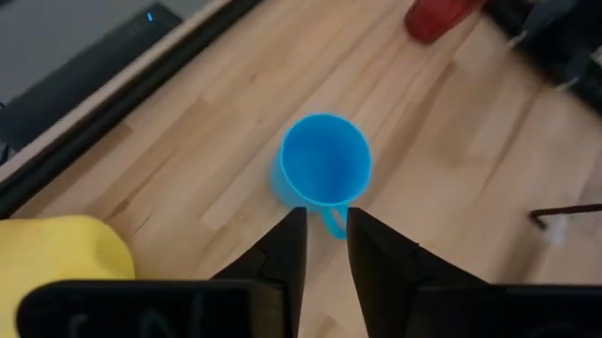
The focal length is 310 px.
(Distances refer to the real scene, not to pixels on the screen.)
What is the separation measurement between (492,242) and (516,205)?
71 mm

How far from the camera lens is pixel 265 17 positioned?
38.9 centimetres

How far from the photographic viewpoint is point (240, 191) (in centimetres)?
33.5

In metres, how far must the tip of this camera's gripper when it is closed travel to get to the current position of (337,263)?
0.249

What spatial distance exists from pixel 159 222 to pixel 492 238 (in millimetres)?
406

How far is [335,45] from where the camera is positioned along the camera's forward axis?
40.4 cm

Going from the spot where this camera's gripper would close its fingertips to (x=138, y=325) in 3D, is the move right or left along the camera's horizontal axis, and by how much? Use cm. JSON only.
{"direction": "left", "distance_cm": 3.0}

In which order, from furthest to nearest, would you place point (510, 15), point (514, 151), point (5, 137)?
point (510, 15)
point (514, 151)
point (5, 137)

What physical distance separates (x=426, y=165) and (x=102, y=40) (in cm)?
40.8

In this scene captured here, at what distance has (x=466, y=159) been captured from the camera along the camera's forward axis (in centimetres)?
41.4

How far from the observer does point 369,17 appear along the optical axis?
42.8 cm

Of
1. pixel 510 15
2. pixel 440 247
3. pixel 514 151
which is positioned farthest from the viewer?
pixel 510 15

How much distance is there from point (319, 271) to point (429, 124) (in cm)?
24.5

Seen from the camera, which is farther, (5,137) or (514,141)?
(514,141)

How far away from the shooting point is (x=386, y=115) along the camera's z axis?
0.399 meters

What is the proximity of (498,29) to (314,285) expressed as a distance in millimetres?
488

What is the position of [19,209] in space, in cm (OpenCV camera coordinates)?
(-26.8, 3.6, 28.5)

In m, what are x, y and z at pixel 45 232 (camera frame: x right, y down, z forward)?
(-0.228, 0.054, 0.267)

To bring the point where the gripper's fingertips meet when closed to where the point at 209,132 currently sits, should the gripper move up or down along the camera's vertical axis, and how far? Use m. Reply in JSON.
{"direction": "up", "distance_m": 0.063}

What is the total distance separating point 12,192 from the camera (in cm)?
27.6

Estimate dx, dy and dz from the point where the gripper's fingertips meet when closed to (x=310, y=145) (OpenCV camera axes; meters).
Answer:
(-0.002, -0.048, 0.216)

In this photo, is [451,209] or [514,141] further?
[514,141]

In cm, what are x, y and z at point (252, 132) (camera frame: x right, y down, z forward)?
(-5.9, -4.5, 35.2)

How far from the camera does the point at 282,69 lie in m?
0.379

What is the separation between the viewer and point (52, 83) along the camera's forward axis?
1.006 feet

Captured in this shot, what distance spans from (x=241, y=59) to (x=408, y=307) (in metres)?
0.361

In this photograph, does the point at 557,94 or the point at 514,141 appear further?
the point at 557,94
